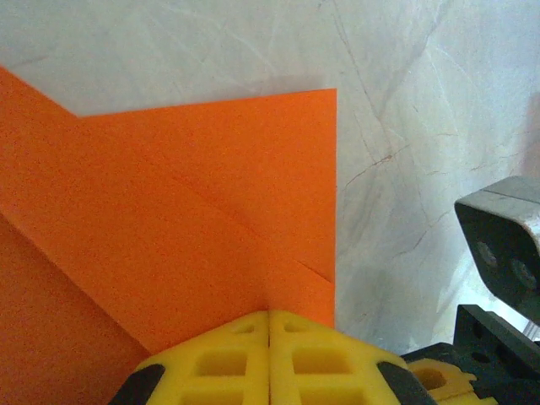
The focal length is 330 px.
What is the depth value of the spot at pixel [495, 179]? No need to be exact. 22 centimeters.
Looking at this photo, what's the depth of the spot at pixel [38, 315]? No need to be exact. 6 centimeters.
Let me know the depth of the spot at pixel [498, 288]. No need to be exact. 12 centimeters.
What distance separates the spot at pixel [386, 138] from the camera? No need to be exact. 12 centimeters.
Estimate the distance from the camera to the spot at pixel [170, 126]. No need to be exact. 6 centimeters.
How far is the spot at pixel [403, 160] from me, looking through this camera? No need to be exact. 13 centimeters.
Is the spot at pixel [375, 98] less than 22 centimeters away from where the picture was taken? Yes.
